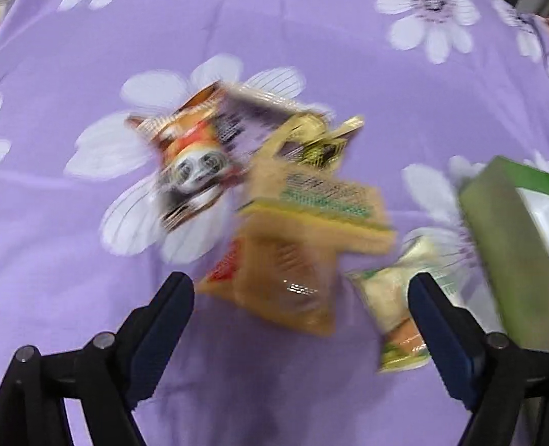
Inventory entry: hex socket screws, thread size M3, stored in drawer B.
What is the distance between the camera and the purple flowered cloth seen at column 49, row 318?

Its depth is about 14.8 cm.

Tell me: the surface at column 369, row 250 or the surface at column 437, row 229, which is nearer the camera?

The surface at column 369, row 250, it seems.

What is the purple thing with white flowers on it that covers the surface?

A cloth

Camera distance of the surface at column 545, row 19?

It's about 46.7 cm away.

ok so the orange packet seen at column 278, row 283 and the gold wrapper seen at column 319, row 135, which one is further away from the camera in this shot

That's the gold wrapper.

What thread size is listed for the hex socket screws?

The listed thread size is M3.

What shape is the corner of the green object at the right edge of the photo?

Rounded

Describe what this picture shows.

Several small, blurry wrapped packets lie on a purple cloth with white flowers, with black gripper fingers in front and part of a green object at the right edge.

